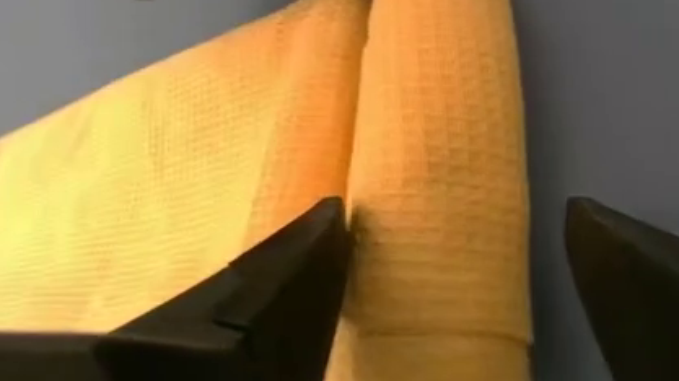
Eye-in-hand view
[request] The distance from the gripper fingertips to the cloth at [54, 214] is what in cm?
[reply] The fingertips are 22.2 cm from the cloth at [54, 214].
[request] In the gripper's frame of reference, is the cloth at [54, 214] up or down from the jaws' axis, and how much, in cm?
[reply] The TCP, moving up or down in the tool frame to center on the cloth at [54, 214], needs to go 6.0 cm down.
